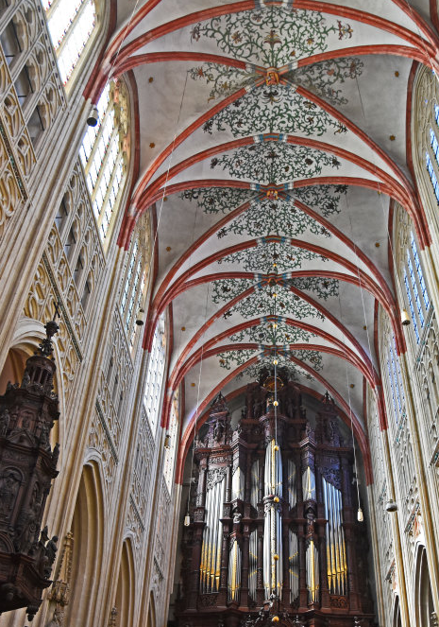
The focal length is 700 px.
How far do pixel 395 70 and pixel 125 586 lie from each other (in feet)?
46.5

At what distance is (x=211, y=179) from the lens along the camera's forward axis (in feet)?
64.4

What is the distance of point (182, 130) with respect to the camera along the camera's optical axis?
58.5 feet

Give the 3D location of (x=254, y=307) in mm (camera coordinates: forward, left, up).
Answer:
(24890, -1235, 193)

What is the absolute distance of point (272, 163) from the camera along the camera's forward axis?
19.6 meters

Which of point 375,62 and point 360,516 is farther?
point 360,516

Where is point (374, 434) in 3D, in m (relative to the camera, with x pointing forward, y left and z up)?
(24.59, -5.46, -4.26)

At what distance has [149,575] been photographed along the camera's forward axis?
18766 millimetres

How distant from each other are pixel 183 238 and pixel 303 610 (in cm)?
1199

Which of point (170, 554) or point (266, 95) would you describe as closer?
point (266, 95)

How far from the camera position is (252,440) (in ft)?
87.0

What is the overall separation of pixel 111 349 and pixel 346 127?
314 inches

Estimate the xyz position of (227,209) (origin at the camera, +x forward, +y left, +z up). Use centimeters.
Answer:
(2109, -23, 307)

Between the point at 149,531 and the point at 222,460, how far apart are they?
7239 mm

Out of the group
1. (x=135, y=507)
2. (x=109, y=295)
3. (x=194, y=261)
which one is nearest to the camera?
(x=109, y=295)

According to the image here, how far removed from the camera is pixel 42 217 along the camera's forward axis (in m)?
10.7

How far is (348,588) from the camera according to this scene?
870 inches

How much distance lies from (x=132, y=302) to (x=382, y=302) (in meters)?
7.00

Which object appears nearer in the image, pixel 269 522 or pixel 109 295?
pixel 109 295

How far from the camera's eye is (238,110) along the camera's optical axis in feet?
60.0

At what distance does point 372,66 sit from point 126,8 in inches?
233

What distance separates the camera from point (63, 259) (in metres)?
12.3

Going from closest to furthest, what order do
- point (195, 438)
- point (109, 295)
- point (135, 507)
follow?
point (109, 295) → point (135, 507) → point (195, 438)
